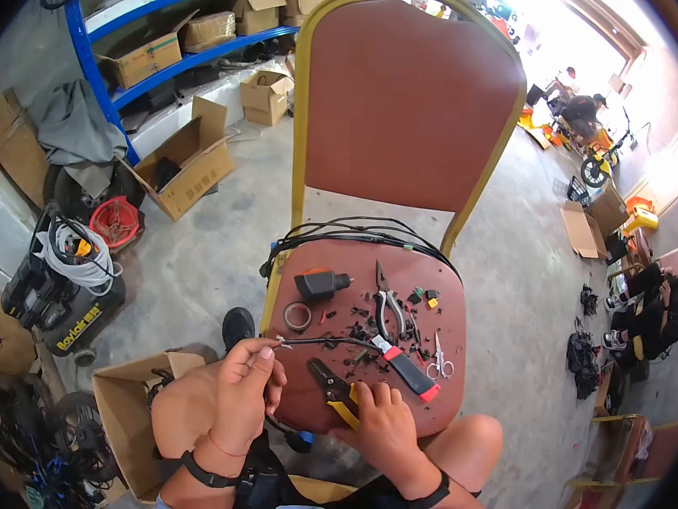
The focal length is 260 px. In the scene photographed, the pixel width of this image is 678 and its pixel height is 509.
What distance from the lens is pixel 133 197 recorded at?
3.152 feet

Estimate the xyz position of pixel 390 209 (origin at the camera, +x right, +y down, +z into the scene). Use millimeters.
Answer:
(238, -207, 1172)

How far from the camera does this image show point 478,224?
117.5cm

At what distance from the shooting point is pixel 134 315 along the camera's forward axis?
79.7 centimetres

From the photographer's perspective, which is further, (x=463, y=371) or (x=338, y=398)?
(x=463, y=371)

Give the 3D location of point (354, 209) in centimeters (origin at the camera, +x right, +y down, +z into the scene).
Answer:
(6.5, -19.3, 110.0)

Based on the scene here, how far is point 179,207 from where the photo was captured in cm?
96.9

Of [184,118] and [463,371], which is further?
[184,118]

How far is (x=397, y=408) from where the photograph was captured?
32.9cm

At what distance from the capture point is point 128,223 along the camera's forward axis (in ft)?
3.05

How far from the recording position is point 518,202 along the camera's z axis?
1292 mm

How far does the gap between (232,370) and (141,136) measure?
119.5 centimetres

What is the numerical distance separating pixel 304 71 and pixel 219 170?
2.938 feet

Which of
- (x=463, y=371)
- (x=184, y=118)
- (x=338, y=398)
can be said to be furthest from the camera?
(x=184, y=118)

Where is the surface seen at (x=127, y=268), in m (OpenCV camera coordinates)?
(-0.922, 0.055, 0.859)

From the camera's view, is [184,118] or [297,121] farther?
[184,118]

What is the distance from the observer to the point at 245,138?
1216 mm

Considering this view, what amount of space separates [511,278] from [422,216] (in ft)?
1.84

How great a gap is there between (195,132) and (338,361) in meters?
1.20

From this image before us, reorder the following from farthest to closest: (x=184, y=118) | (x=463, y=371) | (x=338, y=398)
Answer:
(x=184, y=118)
(x=463, y=371)
(x=338, y=398)

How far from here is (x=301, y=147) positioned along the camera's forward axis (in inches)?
17.16

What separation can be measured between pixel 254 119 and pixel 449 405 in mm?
1533

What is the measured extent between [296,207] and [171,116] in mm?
982
